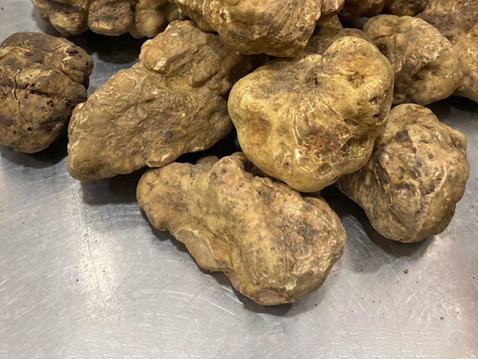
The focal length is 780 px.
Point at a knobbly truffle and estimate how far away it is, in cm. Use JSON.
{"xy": [245, 226], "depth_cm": 32.9}
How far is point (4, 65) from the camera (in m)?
0.38
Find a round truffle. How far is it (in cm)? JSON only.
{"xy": [31, 90], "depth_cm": 37.4}
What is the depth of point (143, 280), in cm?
36.8
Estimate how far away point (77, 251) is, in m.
0.38
